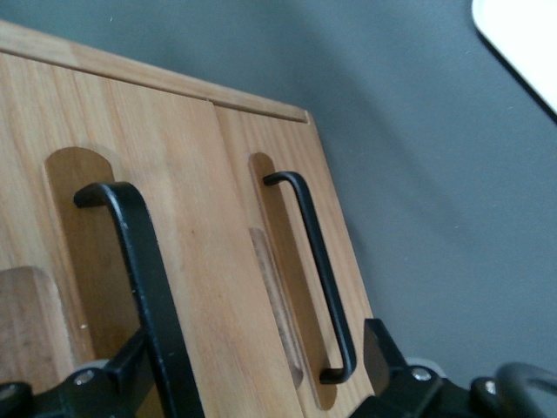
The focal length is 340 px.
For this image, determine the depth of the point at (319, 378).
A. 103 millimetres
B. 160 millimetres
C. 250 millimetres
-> C
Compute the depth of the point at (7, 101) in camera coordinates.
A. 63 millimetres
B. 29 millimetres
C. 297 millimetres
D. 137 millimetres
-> D
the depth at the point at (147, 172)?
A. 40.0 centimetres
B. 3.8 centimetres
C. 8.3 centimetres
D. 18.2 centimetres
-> D
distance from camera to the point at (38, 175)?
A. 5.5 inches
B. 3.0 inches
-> A
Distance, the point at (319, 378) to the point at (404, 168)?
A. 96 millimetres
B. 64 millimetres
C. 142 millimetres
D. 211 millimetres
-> D
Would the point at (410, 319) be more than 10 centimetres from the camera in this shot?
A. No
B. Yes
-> B
